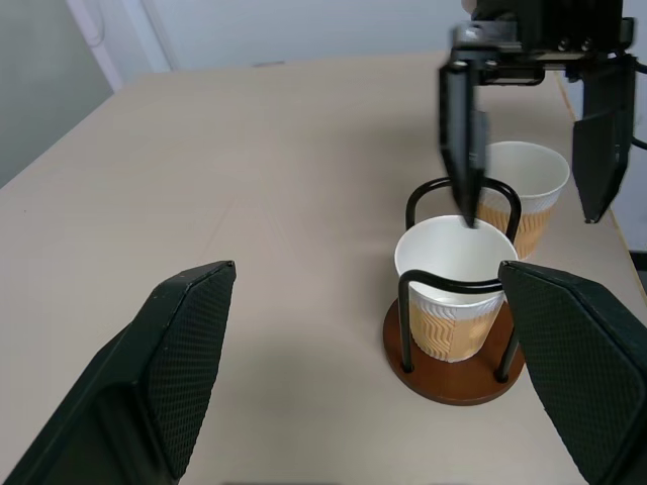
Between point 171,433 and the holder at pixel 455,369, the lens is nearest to point 171,433.
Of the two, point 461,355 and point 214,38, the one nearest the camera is point 461,355.
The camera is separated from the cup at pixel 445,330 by 245 millimetres.
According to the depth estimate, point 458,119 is 169 millimetres from the camera.
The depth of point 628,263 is 334 millimetres.
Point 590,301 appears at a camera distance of 71 millimetres.
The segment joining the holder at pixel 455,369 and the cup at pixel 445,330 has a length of 51 millimetres.
